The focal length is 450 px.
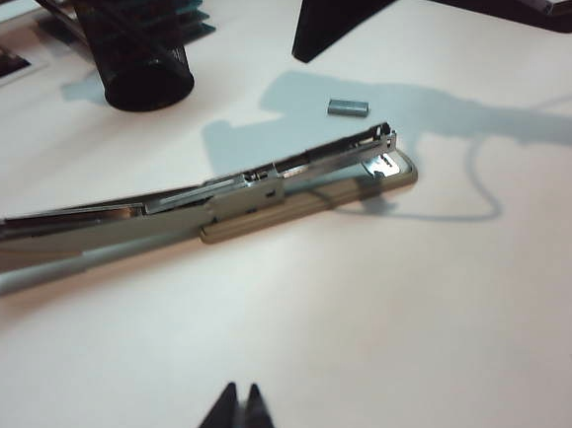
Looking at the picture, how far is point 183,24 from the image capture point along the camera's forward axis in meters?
0.488

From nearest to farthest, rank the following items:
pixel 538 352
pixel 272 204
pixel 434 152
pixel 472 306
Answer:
pixel 538 352
pixel 472 306
pixel 272 204
pixel 434 152

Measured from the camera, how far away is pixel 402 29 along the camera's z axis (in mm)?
489

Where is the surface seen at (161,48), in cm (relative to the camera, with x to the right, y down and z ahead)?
(-10.7, -14.2, 38.9)

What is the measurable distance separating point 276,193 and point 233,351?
10.6 cm

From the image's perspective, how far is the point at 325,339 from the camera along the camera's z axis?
0.240 m

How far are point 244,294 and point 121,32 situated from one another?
9.76 inches

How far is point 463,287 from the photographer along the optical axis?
258 mm

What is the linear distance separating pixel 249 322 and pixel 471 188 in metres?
0.181

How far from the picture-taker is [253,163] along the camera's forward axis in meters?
0.346

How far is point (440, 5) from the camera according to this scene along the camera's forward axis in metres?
0.525

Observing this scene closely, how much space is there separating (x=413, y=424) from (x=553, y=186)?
19.9 cm

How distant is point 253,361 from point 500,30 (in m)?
0.436

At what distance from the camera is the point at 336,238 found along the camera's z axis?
0.948ft

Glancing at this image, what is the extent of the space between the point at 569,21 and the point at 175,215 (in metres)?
0.465

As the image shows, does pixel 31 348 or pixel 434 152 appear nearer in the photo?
pixel 31 348

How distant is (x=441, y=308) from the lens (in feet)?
0.818

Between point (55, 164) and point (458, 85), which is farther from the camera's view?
point (458, 85)

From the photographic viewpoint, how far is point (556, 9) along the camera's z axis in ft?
1.564

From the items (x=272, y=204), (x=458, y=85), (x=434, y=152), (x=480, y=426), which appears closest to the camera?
(x=480, y=426)

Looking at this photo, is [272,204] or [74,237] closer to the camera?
[74,237]

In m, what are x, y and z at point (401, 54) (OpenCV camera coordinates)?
(0.115, -0.159, 0.451)

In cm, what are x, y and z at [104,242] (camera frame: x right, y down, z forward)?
(-10.8, 1.7, 26.8)
